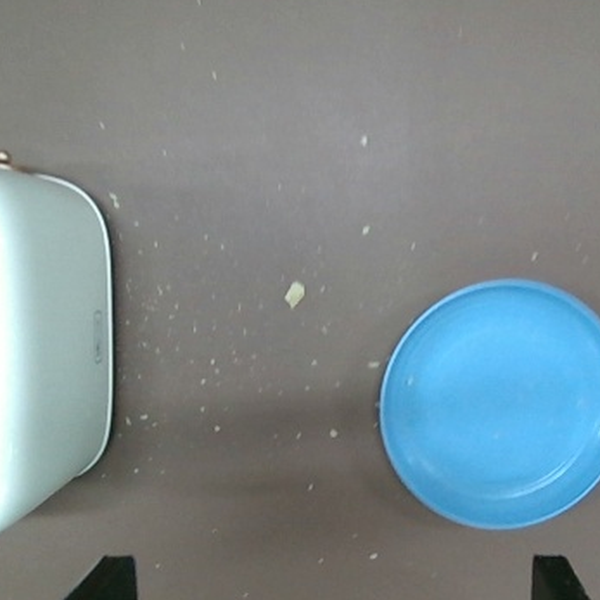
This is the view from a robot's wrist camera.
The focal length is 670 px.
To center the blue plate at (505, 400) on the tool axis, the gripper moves 11.2 centimetres to the right and 3.9 centimetres down.
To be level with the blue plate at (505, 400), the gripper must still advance 37.9 centimetres.
